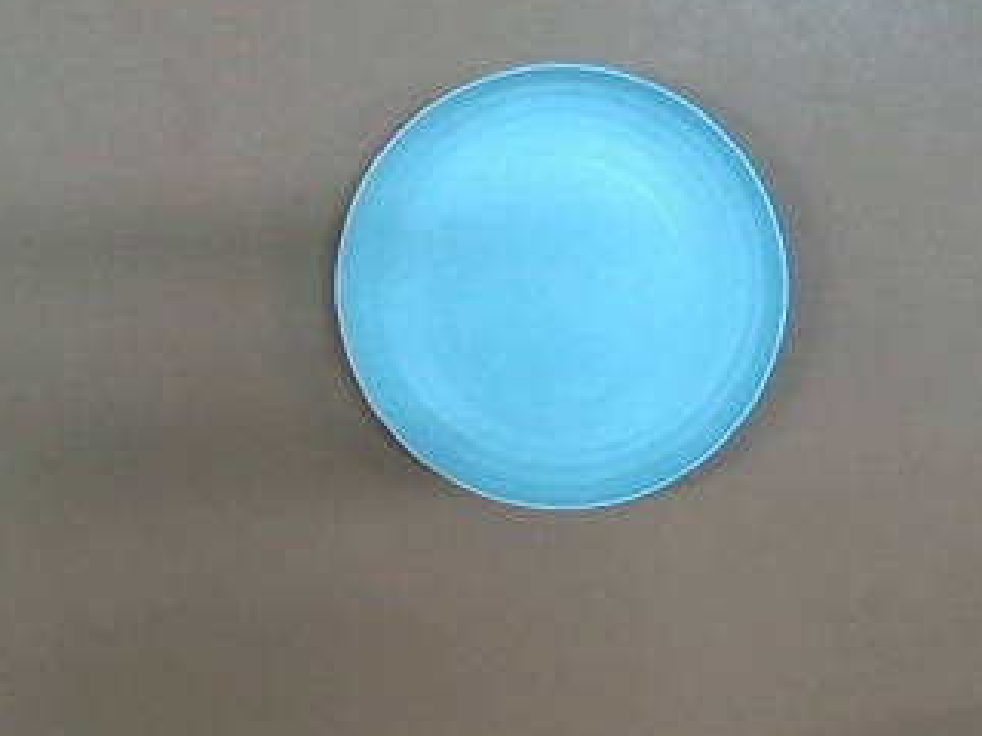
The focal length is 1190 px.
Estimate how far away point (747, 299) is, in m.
0.534
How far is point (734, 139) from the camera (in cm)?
52.7
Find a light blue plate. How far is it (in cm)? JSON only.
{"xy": [560, 253], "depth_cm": 53.7}
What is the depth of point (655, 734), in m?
0.593
